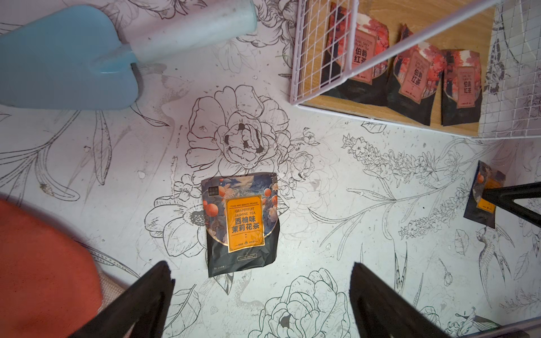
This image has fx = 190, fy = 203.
What's the approach-axis offset to the whole blue trowel from the fingertips? Answer in mm. Roughly is fine.
=> 100mm
How far is the whole blue trowel displaced sideways from the gripper fingers? Answer in mm. Roughly is fine.
=> left 148mm
